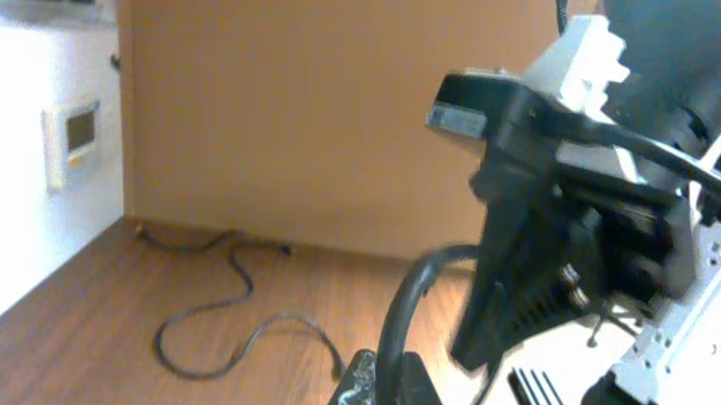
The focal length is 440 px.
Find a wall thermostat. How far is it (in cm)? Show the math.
Location: (69, 119)
Edge pixels: (71, 104), (71, 179)
Size in the image = 179 - 104 = 75 px
Physical size ~ 12.3 cm
Distance = focal length * physical size / size in the image = 440 * 12.3 / 75 = 72.2 cm
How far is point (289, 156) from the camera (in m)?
0.87
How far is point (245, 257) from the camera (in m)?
0.88
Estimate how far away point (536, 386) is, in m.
0.65
